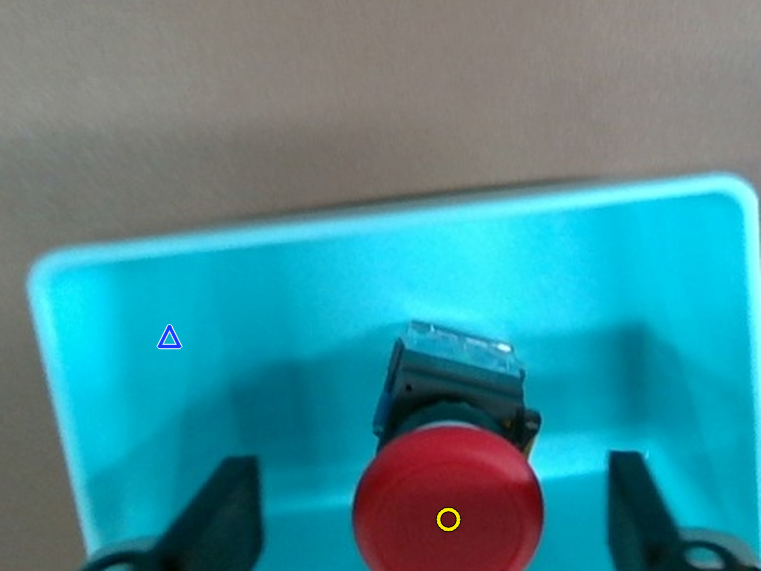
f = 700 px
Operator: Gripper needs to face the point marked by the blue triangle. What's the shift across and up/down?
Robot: 68 millimeters left and 30 millimeters up
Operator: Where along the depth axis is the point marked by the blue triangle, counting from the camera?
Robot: 177 millimeters
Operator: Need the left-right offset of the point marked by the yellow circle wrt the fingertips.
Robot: 4 millimeters right
